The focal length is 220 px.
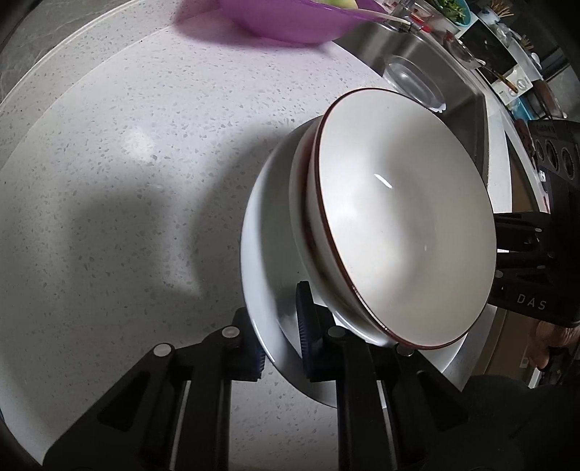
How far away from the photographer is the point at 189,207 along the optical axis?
126mm

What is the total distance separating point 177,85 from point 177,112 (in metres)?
0.035

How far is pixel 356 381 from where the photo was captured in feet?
0.171

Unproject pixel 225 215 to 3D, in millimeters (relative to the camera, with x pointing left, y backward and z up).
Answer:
(35, -131, 11)

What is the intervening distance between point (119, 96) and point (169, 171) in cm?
10.4

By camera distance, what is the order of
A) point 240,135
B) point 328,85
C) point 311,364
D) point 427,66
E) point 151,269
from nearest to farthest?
point 311,364 → point 151,269 → point 240,135 → point 328,85 → point 427,66

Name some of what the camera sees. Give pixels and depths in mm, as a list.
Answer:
- wide white plate (264, 253): 96 mm
- speckled white counter (108, 180): 114 mm

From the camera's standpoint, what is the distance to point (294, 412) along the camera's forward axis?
11.3cm

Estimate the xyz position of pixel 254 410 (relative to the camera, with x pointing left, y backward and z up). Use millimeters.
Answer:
(19, -108, -113)

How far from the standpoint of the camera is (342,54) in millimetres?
203

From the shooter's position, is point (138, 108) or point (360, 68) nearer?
point (138, 108)

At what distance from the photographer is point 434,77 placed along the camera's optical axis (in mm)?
534

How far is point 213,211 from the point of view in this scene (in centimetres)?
12.9

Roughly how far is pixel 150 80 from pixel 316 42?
19.3 centimetres

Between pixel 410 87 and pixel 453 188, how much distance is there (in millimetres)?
710

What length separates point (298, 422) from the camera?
112 mm

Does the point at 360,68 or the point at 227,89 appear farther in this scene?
the point at 360,68

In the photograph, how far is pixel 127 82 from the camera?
0.425 ft
